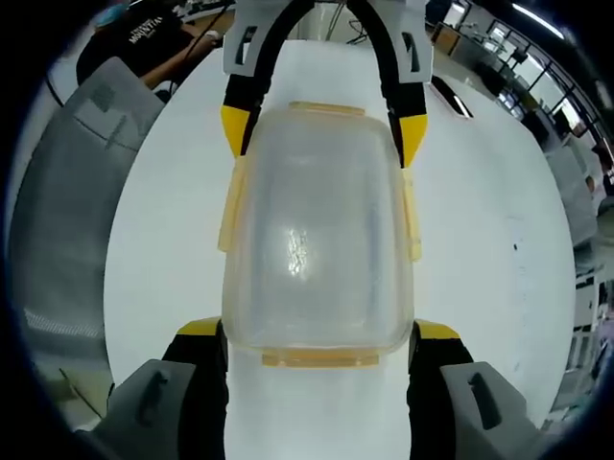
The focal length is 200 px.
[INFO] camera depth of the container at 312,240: 17 cm
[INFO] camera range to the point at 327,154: 19 cm
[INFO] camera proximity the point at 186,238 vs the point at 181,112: The point at 186,238
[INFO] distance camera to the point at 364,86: 26 cm
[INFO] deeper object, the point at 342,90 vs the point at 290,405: The point at 342,90
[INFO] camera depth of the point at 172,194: 18 cm
